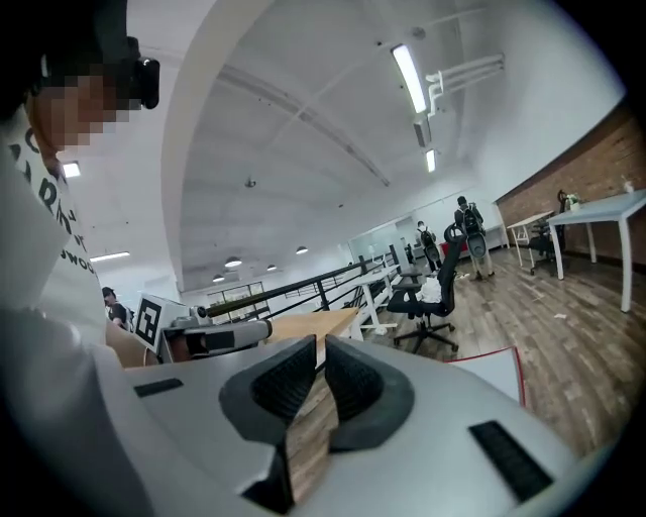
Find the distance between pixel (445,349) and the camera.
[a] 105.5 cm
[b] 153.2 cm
a
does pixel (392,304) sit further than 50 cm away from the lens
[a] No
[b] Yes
b
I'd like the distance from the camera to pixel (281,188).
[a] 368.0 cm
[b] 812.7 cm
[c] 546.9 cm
a
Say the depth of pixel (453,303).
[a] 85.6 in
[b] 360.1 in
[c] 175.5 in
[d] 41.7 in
d
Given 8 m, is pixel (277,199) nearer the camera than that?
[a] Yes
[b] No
a
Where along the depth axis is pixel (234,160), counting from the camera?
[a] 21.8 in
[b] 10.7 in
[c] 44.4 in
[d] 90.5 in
d
